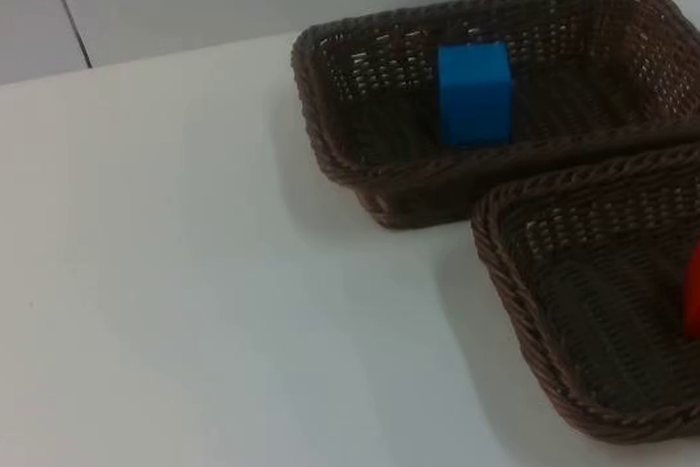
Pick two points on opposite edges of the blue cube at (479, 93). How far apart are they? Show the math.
Real span: about 5.0 cm
Edge pixels: (439, 95), (511, 92)
Apparent span = sqrt((511 - 439)^2 + (95 - 92)^2) = 72 px
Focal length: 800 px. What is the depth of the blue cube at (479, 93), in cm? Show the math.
Depth = focal length * real span / apparent span = 800 * 5.0 / 72 = 55.6 cm
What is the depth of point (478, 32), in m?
0.629
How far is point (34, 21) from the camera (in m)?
0.664
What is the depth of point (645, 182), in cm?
51.2
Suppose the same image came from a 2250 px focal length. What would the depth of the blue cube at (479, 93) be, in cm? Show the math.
Depth = focal length * real span / apparent span = 2250 * 5.0 / 72 = 156.2 cm
